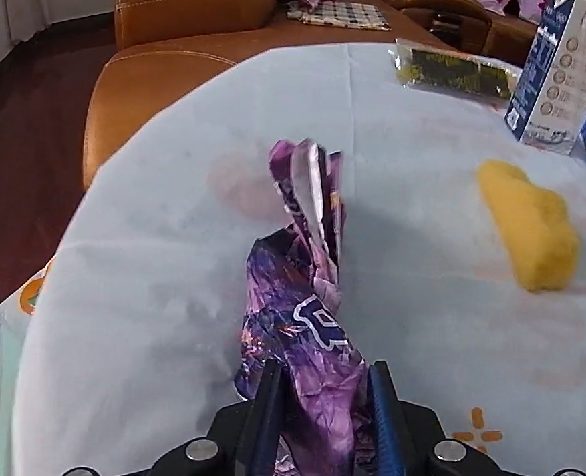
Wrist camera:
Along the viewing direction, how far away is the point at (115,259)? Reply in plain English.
The camera is 160 mm from the point at (115,259).

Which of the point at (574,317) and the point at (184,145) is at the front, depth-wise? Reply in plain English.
The point at (574,317) is nearer the lens.

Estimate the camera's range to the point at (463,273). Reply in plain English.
Roughly 179 mm from the viewpoint.

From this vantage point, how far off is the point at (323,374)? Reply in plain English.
About 109 mm.

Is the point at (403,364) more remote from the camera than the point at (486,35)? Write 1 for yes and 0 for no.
0

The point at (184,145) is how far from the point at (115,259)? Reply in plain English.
I'd say 83 mm.

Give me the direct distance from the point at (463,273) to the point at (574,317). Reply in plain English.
Roughly 64 mm in a straight line.

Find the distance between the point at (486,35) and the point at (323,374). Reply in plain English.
roughly 2062 mm

